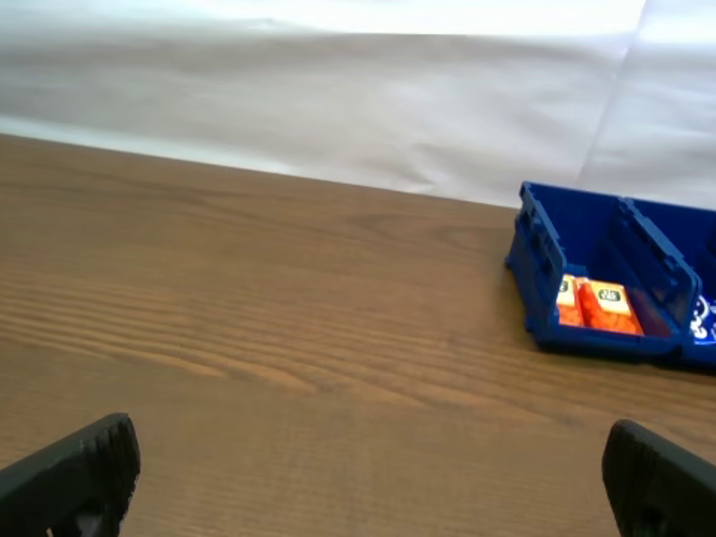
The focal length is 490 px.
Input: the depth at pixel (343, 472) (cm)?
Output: It's roughly 27.2 centimetres from the lens.
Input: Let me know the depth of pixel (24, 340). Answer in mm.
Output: Close to 326 millimetres.
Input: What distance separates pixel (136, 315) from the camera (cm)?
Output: Depth: 36.0 centimetres.
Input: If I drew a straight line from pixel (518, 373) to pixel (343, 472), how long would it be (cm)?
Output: My estimate is 15.7 centimetres.
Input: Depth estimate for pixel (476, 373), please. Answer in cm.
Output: Roughly 35.1 centimetres.
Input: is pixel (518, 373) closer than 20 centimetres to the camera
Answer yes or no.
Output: No
